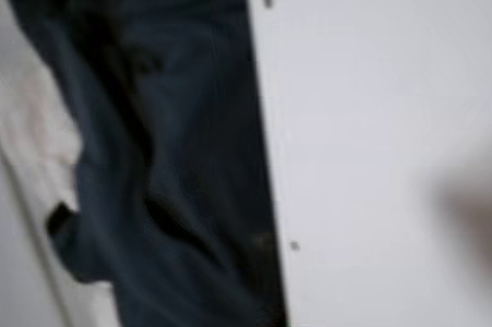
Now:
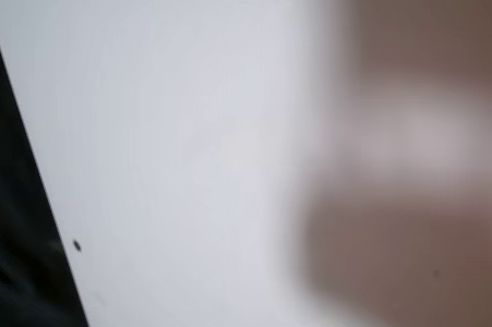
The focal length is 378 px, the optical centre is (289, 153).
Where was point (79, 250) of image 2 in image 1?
[296, 250]
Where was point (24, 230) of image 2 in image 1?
[236, 223]
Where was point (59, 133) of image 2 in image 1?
[300, 146]
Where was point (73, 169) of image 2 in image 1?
[307, 179]
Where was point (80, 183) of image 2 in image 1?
[311, 192]
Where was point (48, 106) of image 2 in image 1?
[295, 122]
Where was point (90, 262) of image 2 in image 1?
[304, 263]
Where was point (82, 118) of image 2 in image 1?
[326, 135]
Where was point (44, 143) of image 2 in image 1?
[283, 154]
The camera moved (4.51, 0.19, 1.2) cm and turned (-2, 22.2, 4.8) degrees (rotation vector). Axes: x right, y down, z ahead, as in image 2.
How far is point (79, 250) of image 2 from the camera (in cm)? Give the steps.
Same point in image 1: (296, 250)
Lens distortion: small
With the camera's turn undone = (296, 250) rotated by (2, -22.2, -4.8) degrees = (152, 247)
Parallax in x = 152 - 79 = 73 px
Pixels from centre = 152 - 289 = -137 px
Depth = (focal length · move right - pixels from centre · move ahead) / parallax = (378 · 4.51 - (-137) · 1.2) / 73 = (1704.78 - (-164.4)) / 73 = 1869.18 / 73 = 25.6 cm
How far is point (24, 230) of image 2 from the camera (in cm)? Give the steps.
Same point in image 1: (236, 223)
Lens distortion: small
With the camera's turn undone = (236, 223) rotated by (2, -22.2, -4.8) degrees = (77, 230)
Parallax in x = 77 - 24 = 53 px
Pixels from centre = 77 - 289 = -212 px
Depth = (focal length · move right - pixels from centre · move ahead) / parallax = (378 · 4.51 - (-212) · 1.2) / 53 = (1704.78 - (-254.4)) / 53 = 1959.18 / 53 = 37.0 cm
